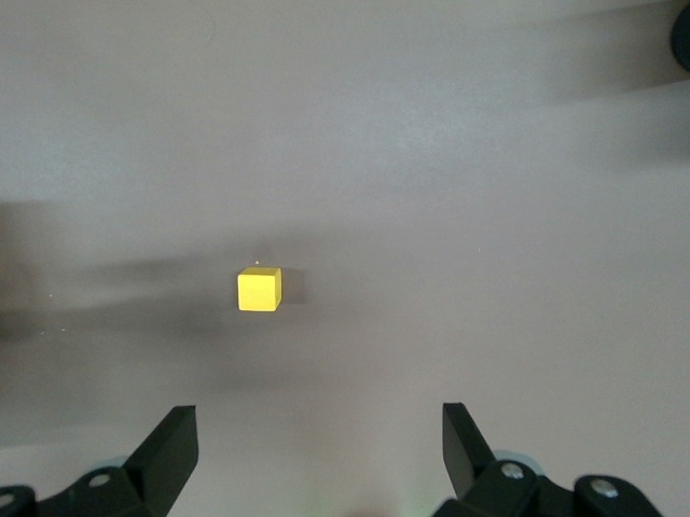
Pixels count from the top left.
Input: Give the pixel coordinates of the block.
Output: (260, 289)
